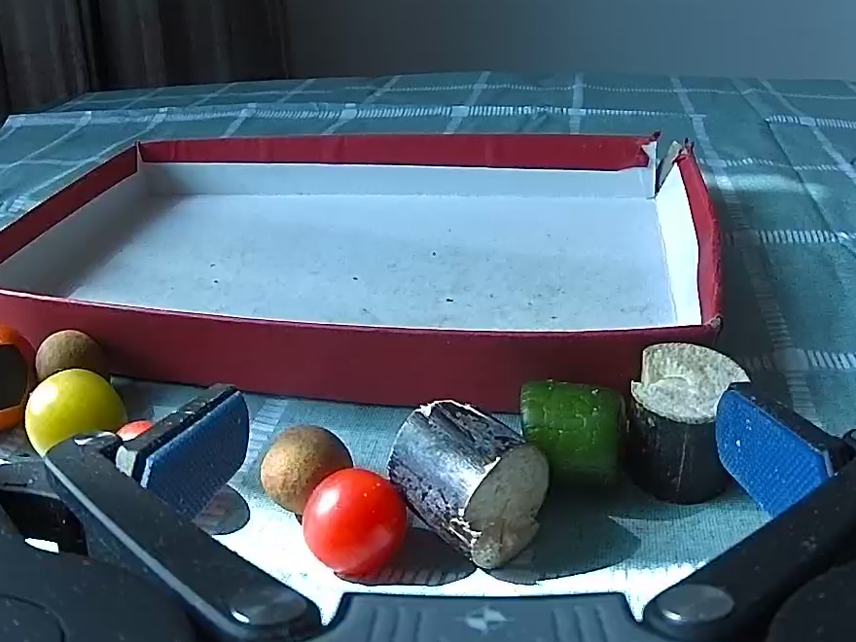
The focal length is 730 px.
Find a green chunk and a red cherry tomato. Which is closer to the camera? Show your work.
Green chunk: pixel (575, 431), depth ≈ 18.7 cm
Red cherry tomato: pixel (353, 520), depth ≈ 16.4 cm
Compare the depths: 16.4 < 18.7
Closer: red cherry tomato
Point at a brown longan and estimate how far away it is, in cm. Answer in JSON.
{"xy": [304, 467], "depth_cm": 18.4}
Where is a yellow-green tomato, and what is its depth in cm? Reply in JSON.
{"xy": [74, 409], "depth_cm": 19.3}
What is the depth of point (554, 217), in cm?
37.0
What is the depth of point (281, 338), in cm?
22.6
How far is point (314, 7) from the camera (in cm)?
136.5
